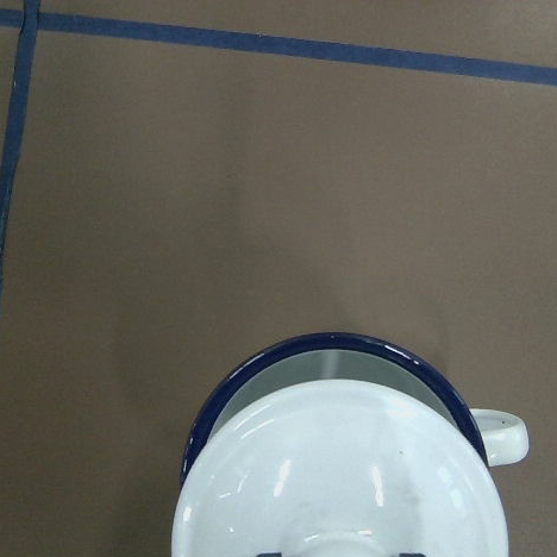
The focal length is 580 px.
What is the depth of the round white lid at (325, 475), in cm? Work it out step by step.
Actual size: about 8.6 cm
Endpoints: (188, 475), (489, 475)
Apparent size = 489 - 188 = 301 px
Depth = focal length * actual size / apparent size = 580 * 8.6 / 301 = 16.6 cm
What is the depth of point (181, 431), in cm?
29.9
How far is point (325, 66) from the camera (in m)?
0.302
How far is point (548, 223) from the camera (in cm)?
30.0
